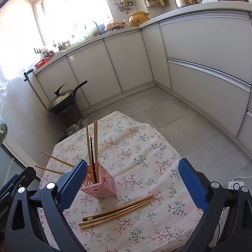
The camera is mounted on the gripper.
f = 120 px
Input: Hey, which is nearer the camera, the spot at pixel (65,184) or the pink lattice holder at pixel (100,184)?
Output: spot at pixel (65,184)
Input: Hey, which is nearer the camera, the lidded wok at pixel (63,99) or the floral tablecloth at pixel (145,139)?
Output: floral tablecloth
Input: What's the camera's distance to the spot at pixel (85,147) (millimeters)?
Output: 523
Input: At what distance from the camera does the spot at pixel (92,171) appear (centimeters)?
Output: 30.9
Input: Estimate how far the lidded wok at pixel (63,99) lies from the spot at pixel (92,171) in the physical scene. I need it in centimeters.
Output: 82.0
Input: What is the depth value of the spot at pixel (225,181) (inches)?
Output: 15.6
